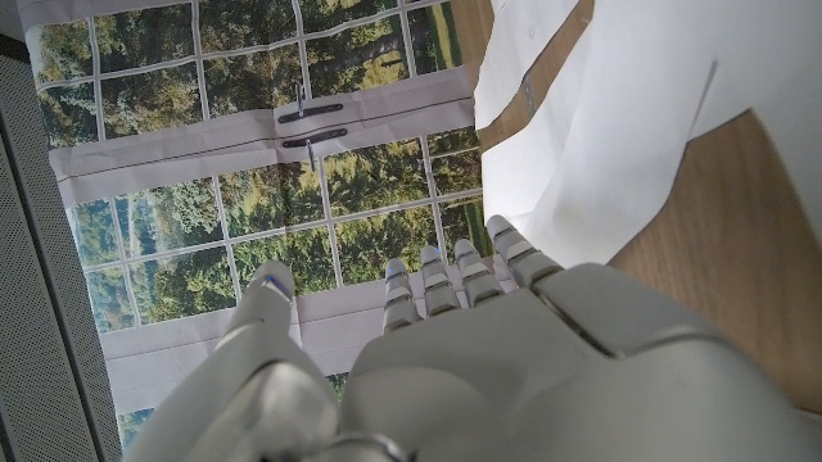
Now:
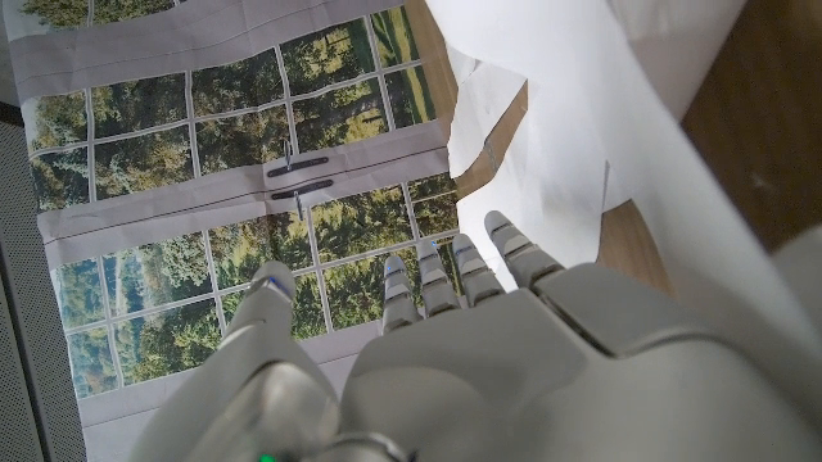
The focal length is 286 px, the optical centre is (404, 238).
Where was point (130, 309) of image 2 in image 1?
[144, 252]
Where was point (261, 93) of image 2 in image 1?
[272, 29]
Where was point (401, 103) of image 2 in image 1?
[424, 45]
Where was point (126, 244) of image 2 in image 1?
[137, 186]
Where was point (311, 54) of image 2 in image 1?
out of view
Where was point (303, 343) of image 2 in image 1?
[313, 296]
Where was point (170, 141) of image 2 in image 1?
[177, 79]
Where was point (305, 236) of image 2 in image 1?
[316, 188]
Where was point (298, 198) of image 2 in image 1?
[310, 147]
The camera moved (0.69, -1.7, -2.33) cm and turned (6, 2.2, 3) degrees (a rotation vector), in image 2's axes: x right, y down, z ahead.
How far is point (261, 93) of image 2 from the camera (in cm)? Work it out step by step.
Match in image 1: (272, 29)
Lens distortion: small, but non-square pixels can throw off triangulation
Depth ≈ 60.3 cm
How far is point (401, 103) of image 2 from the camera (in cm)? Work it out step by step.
Match in image 1: (424, 45)
Lens distortion: small, but non-square pixels can throw off triangulation
Depth ≈ 58.3 cm
